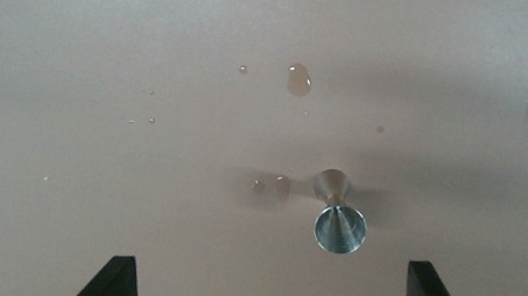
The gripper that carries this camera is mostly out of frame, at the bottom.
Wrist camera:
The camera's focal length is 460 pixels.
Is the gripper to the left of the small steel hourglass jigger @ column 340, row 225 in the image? Yes.
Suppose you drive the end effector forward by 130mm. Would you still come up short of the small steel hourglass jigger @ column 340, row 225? Yes.
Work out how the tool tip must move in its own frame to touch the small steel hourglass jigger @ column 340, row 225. 48mm right, 72mm down and 267mm forward.
